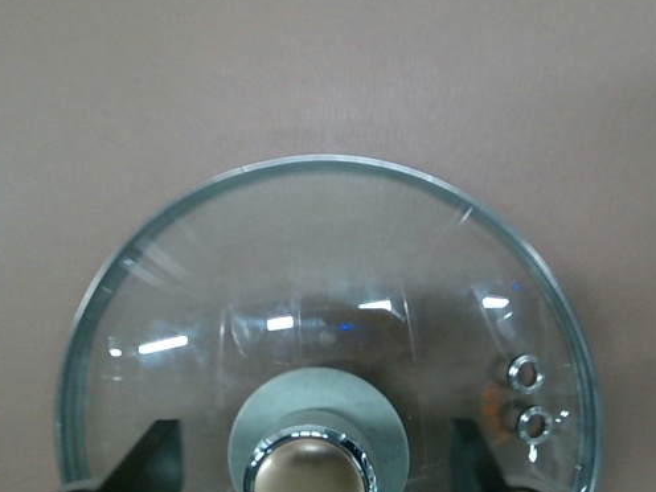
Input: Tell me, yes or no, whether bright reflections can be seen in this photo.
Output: Yes, several bright reflections.
Input: Distance of the surface at column 77, row 474 from the lens? Use a full sentence.
Output: The camera is separated from the surface at column 77, row 474 by 9 inches.
Input: Compute the depth of the surface at column 541, row 370 in camera coordinates. Use a full sentence.
Output: From where the picture was taken, the surface at column 541, row 370 is about 8 inches away.
Input: Looking at this photo, what's the depth of the surface at column 376, row 16? Use a full sentence.
Output: The camera is separated from the surface at column 376, row 16 by 8 inches.
Input: Between the surface at column 50, row 228 and the copper knob near column 311, row 491, which is further from where the shot was taken? Use a full sentence.
Output: Of the copper knob near column 311, row 491 and the surface at column 50, row 228, the more remote from the camera is the surface at column 50, row 228.
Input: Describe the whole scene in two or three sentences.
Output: A round, clear glass lid with a rim and a metallic knob sits against a plain brownish surface, with its lower part cut off by the frame. Two small metal-ringed holes are on its right side, and bright lights reflect in the glass. Dark gripper fingers show at the bottom edge.
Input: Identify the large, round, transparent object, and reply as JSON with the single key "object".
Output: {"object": "glass lid"}
